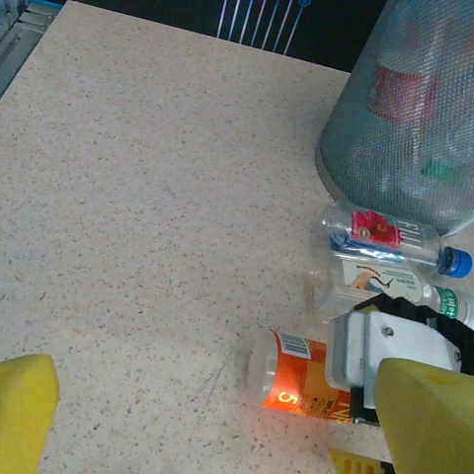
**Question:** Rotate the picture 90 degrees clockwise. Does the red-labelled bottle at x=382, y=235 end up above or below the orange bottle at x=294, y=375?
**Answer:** below

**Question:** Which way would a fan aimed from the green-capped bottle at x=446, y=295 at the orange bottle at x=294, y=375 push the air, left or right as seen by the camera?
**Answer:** left

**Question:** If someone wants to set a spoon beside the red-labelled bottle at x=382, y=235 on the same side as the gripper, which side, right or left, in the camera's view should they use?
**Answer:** left

